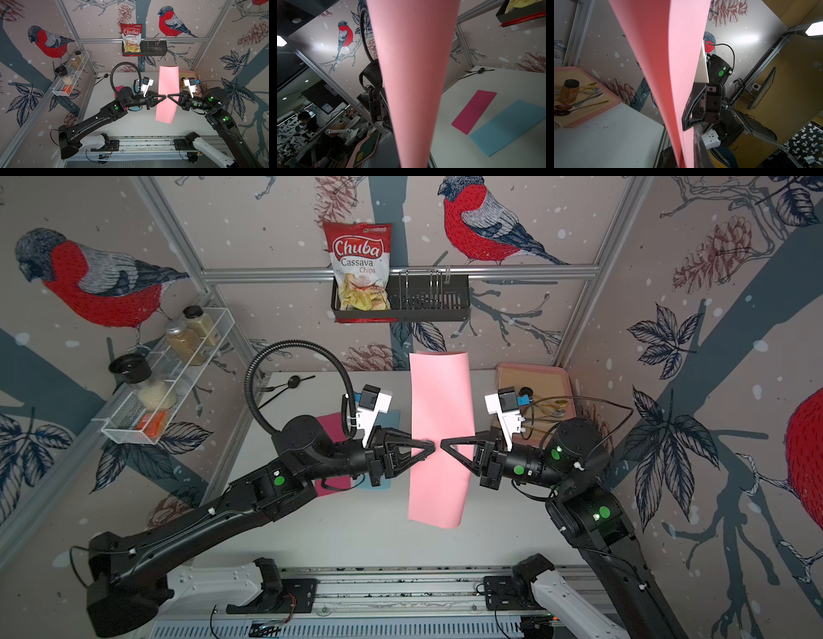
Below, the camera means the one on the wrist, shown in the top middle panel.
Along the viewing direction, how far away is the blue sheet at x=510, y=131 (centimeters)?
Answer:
39.5 cm
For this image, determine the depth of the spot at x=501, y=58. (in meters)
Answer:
0.665 m
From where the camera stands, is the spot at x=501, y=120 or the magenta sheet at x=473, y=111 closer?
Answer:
the spot at x=501, y=120
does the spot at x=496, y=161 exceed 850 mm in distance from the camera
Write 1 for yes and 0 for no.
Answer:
0
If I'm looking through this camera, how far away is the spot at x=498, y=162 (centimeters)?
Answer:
35.0 cm
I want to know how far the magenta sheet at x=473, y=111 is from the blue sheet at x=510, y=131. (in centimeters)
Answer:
16.6 cm
